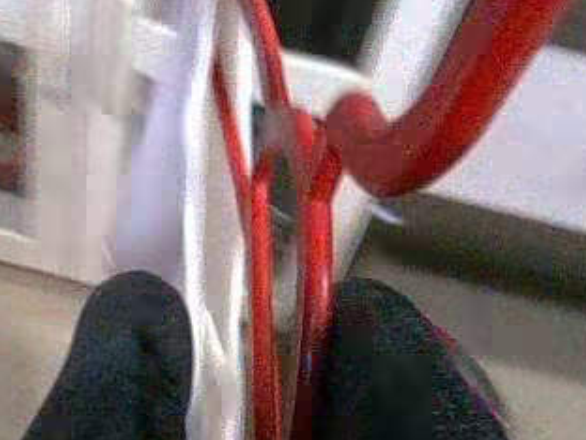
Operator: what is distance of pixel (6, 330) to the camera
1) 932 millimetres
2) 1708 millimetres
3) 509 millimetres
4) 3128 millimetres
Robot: 1
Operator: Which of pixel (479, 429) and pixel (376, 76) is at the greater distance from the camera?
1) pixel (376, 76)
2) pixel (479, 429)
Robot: 1
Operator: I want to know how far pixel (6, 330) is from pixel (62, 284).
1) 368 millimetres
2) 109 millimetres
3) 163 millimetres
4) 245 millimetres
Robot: 2
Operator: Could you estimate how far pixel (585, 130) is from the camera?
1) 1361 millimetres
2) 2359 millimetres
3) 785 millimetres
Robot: 3
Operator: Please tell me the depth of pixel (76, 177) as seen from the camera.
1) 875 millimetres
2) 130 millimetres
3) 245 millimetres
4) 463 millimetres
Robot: 1
